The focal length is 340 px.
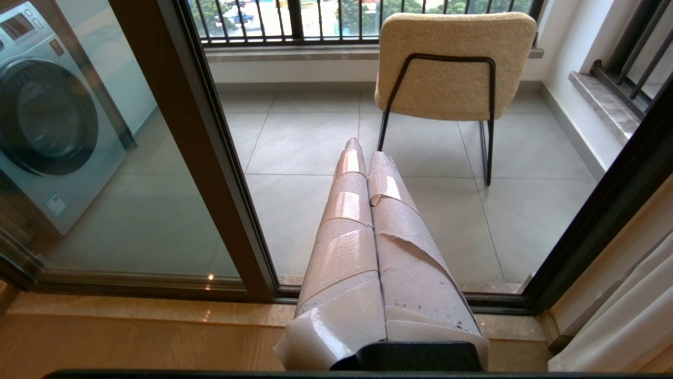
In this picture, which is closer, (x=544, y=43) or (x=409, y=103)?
(x=409, y=103)

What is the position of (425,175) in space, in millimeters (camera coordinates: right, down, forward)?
(469, -118, 1792)

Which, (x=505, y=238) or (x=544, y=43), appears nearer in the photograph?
(x=505, y=238)

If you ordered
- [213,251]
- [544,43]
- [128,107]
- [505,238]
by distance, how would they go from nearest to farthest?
[128,107] < [213,251] < [505,238] < [544,43]

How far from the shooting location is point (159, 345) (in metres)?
1.212

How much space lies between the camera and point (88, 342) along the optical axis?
1.236 metres

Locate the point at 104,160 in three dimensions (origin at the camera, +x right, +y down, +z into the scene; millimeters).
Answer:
(-581, -94, 840)

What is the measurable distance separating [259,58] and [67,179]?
5.450 feet

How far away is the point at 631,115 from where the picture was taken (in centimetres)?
156.1

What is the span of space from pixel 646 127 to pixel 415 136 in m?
1.368

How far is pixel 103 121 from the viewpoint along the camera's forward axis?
747 millimetres

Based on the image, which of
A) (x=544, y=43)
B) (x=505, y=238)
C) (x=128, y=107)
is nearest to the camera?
(x=128, y=107)

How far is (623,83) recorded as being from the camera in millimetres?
1681

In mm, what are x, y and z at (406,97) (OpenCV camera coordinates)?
(306, -439, 1481)

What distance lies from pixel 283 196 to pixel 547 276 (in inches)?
46.98

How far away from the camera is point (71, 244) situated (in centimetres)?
116.7

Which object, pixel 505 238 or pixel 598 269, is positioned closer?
pixel 598 269

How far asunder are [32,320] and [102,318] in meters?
0.285

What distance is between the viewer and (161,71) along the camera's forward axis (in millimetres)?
632

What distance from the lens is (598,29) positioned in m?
1.714

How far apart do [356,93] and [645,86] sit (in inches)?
61.32

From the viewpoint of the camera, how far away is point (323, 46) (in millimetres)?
2282

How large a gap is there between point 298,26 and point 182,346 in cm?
198.4
